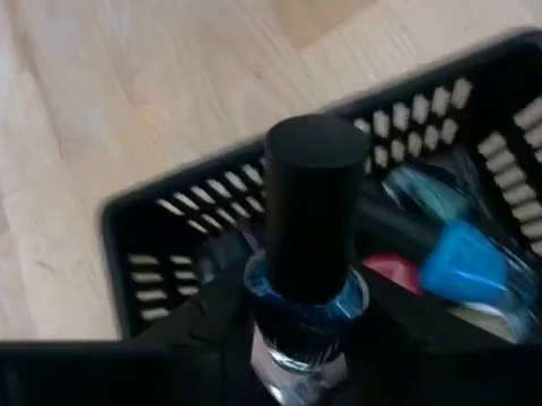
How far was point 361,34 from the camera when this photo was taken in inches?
7.14

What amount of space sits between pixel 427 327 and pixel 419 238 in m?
0.072

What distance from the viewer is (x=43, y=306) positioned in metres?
0.186

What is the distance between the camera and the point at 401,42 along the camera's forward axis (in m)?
0.176

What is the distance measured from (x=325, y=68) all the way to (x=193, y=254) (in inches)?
4.34

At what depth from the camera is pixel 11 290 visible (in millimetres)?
193

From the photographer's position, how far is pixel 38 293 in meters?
0.189

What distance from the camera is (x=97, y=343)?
35 millimetres

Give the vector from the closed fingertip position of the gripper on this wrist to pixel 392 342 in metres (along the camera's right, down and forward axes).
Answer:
(0.016, 0.007, -0.041)

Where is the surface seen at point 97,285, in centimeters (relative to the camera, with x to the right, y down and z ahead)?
(-8.8, 4.2, 18.2)

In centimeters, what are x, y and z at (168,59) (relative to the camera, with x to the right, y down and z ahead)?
(-5.8, -8.1, 20.4)

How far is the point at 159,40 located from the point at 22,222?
0.131 meters

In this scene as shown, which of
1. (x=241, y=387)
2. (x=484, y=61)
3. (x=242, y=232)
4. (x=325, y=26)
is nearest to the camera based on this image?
(x=241, y=387)

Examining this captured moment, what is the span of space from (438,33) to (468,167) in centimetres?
6.8

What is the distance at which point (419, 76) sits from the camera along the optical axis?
0.117 m

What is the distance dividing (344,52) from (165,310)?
14.5 centimetres

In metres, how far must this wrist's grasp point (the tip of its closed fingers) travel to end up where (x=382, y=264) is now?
0.042

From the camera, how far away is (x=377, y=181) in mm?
155

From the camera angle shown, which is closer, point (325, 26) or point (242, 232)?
point (242, 232)

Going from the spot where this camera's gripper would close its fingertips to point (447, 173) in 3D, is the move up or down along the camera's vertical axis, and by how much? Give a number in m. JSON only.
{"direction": "up", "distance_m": 0.031}

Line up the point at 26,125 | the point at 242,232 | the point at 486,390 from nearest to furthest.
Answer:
1. the point at 486,390
2. the point at 242,232
3. the point at 26,125

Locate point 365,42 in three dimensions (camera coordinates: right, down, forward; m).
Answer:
(0.046, -0.078, 0.180)

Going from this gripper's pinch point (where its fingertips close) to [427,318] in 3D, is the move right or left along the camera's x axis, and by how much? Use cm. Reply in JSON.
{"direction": "right", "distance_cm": 2.3}

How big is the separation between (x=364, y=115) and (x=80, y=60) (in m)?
0.187

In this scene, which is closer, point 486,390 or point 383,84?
point 486,390

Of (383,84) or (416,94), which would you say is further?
(383,84)

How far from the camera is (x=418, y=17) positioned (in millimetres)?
177
